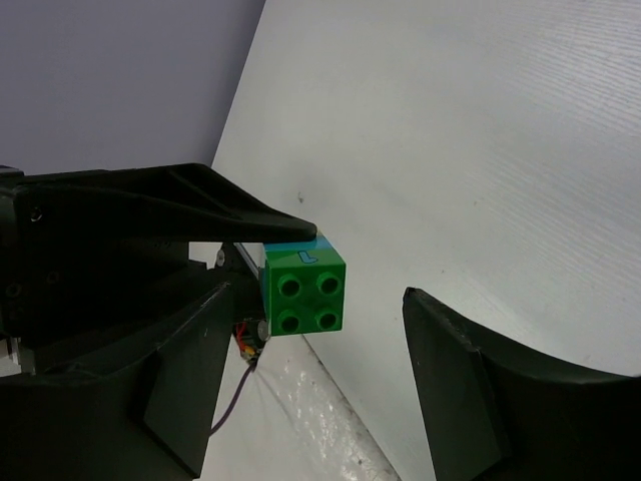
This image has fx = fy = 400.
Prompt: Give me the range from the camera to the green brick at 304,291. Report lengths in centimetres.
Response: 15.8 centimetres

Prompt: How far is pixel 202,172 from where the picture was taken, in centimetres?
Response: 20.8 centimetres

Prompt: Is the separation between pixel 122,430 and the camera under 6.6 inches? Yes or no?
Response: yes

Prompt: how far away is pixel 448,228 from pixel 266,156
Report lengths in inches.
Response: 13.2 inches

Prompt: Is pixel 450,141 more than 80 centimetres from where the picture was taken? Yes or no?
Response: no

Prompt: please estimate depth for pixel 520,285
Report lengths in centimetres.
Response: 31.0 centimetres

